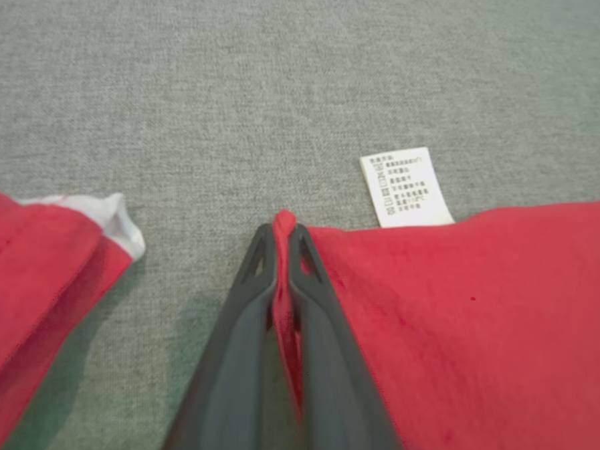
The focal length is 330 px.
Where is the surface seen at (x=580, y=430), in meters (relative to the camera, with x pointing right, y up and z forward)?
(0.083, -0.061, 0.099)

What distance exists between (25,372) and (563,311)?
0.150 m

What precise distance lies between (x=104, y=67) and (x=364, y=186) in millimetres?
105

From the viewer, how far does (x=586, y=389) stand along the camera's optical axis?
0.104m

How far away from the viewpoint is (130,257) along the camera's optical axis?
3.13 inches

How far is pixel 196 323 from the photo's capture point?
9.0 cm

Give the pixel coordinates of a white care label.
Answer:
(406,188)

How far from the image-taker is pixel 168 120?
0.361 feet

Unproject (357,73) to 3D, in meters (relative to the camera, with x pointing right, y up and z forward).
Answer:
(0.024, 0.064, 0.137)

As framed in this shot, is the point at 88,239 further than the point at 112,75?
No

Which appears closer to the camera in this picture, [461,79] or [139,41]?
[139,41]

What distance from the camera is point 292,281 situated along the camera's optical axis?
82mm

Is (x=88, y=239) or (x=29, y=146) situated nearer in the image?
(x=88, y=239)

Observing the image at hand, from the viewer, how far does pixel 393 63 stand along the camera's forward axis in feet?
0.472

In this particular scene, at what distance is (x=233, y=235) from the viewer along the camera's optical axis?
10.1 centimetres

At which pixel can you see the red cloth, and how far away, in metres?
[513, 335], 0.106 metres

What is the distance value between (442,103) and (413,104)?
0.046 feet

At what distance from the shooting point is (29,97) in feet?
0.336

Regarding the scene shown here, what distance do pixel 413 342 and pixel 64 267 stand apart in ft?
0.302
